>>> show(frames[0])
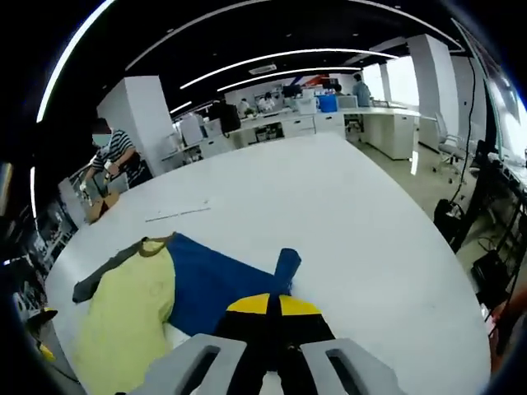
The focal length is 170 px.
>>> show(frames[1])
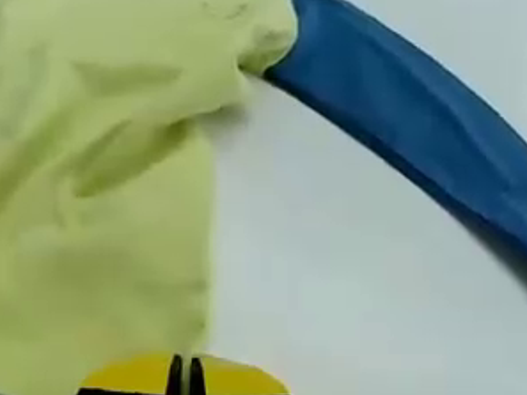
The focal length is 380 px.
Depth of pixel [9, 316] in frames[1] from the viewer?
It's roughly 106 millimetres from the lens.

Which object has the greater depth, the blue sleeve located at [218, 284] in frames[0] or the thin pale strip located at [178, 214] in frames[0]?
The more distant is the thin pale strip.

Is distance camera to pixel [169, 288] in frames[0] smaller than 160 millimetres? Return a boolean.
false

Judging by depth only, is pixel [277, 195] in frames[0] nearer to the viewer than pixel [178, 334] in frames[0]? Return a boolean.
false

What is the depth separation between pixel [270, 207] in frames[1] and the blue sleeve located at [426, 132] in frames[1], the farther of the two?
The blue sleeve located at [426, 132] in frames[1] is 48 millimetres farther back.

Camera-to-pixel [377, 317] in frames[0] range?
Maybe 136 millimetres.

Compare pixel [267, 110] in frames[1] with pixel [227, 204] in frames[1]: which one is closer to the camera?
Pixel [227, 204] in frames[1] is closest.

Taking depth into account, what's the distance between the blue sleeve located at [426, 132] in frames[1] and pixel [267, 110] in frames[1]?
approx 92 millimetres

